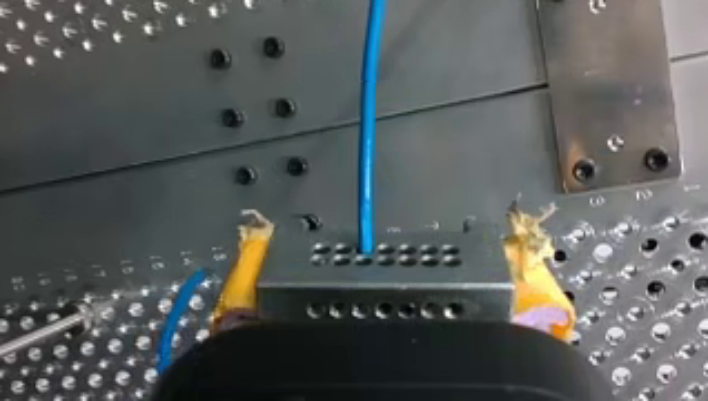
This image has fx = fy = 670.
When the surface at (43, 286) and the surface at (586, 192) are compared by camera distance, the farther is the surface at (43, 286).
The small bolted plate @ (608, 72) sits 31 cm from the camera.
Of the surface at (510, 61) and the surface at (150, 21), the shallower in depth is the surface at (510, 61).
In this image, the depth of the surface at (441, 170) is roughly 35 cm.
